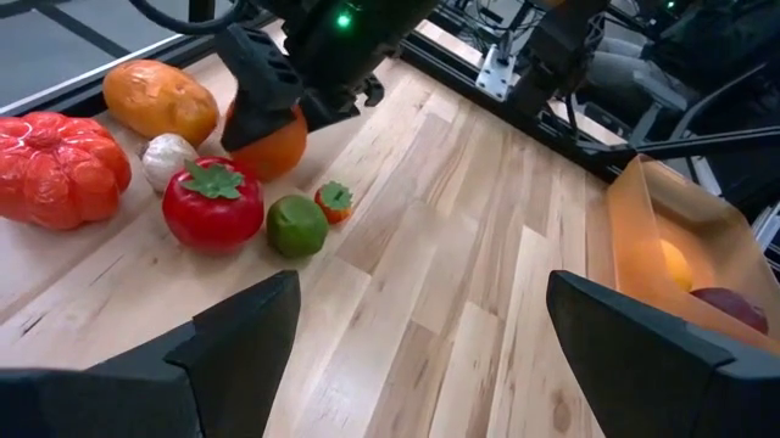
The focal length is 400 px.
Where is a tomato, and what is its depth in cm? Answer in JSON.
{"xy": [212, 198], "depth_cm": 25.9}
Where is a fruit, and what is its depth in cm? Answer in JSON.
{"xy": [63, 158], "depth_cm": 24.1}
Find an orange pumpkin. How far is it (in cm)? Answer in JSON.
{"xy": [272, 156], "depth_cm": 32.3}
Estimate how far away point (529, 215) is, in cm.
48.5
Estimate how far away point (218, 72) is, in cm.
42.4
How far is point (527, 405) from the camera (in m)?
0.327
